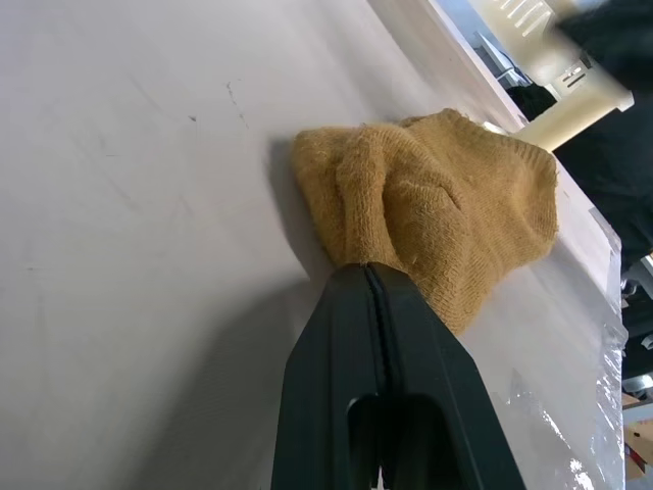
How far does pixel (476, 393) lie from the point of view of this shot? 0.061 meters
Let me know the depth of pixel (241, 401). 0.073 meters
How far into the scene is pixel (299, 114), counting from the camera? 0.139 meters
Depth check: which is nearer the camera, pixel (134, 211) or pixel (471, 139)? pixel (134, 211)
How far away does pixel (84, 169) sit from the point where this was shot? 0.077 meters
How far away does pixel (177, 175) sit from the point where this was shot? 0.091 meters
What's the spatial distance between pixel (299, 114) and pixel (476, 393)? 0.108 meters
